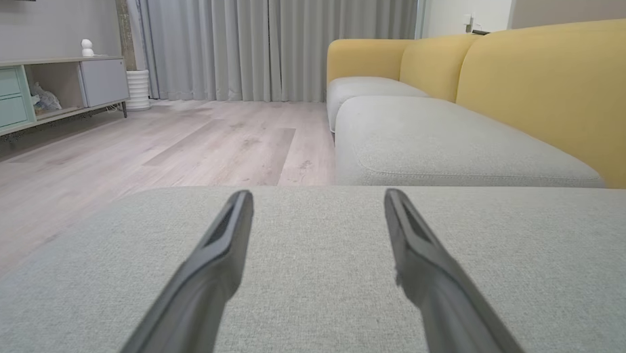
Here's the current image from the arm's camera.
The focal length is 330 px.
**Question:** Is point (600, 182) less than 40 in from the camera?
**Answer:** Yes

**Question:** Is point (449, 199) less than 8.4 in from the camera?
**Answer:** No

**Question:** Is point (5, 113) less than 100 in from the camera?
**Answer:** Yes

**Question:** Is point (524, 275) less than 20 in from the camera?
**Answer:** Yes

